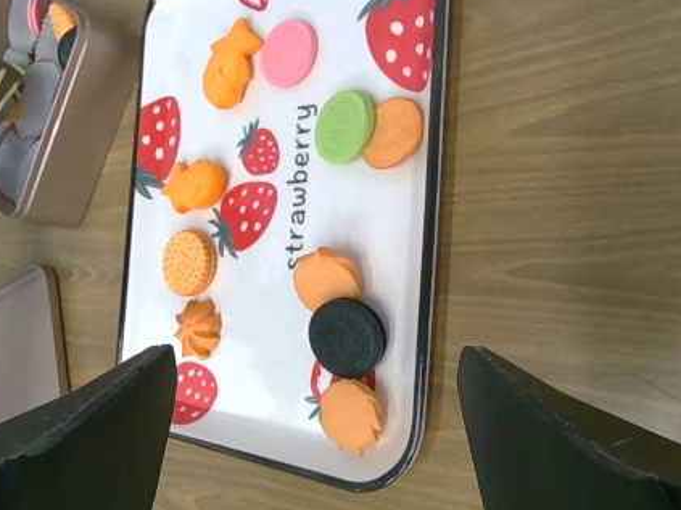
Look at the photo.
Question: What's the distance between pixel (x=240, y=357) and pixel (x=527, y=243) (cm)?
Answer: Around 20.6 centimetres.

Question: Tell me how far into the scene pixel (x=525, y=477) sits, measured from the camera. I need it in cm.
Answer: Pixel (x=525, y=477) sits about 10.4 centimetres away.

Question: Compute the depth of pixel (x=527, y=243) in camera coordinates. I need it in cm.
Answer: That's 32.3 centimetres.

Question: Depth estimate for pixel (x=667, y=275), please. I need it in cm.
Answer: Somewhere near 28.5 centimetres.

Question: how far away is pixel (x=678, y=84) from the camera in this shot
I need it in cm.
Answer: Roughly 28.9 centimetres from the viewpoint.

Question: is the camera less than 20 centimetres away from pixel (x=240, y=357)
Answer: no

